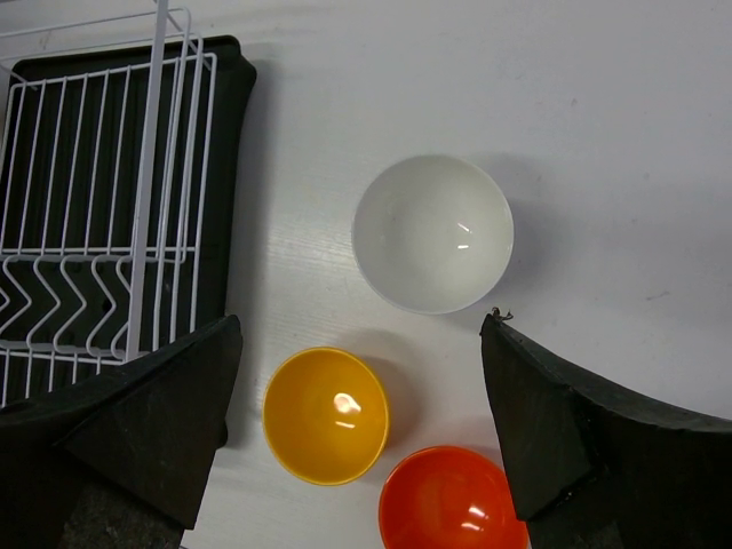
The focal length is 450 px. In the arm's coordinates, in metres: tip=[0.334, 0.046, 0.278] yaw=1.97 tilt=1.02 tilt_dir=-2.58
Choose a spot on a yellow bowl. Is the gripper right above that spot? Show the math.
Yellow bowl: at (326, 406)
Spot straight below the gripper: (450, 328)
Error right in the image ≈ -0.110 m
Error up in the image ≈ -0.070 m
Image right, in the arm's axes = (cos(yaw), sin(yaw)) = (cos(1.97), sin(1.97)) = (-0.389, 0.921)
Image up, in the arm's axes = (-sin(yaw), cos(yaw)) = (-0.921, -0.389)
Move = error right × image right + error up × image up = -0.110 × (-0.389, 0.921) + (-0.070) × (-0.921, -0.389) = (0.107, -0.074) m
Goal = tip + move = (0.334, 0.046) + (0.107, -0.074) = (0.441, -0.028) m
Distance to move = √(0.107² + (-0.074)²) = 0.130 m
Lined up (within 0.02 m)? 0.130 ≥ 0.02, so no
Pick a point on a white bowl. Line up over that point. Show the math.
White bowl: at (432, 222)
Spot straight below the gripper: (450, 328)
Error right in the image ≈ -0.009 m
Error up in the image ≈ 0.090 m
Image right, in the arm's axes = (cos(yaw), sin(yaw)) = (cos(1.97), sin(1.97)) = (-0.389, 0.921)
Image up, in the arm's axes = (-sin(yaw), cos(yaw)) = (-0.921, -0.389)
Move = error right × image right + error up × image up = -0.009 × (-0.389, 0.921) + 0.090 × (-0.921, -0.389) = (-0.079, -0.043) m
Goal = tip + move = (0.334, 0.046) + (-0.079, -0.043) = (0.255, 0.003) m
Distance to move = √((-0.079)² + (-0.043)²) = 0.090 m
Lined up already (within 0.02 m)? 0.090 ≥ 0.02, so no
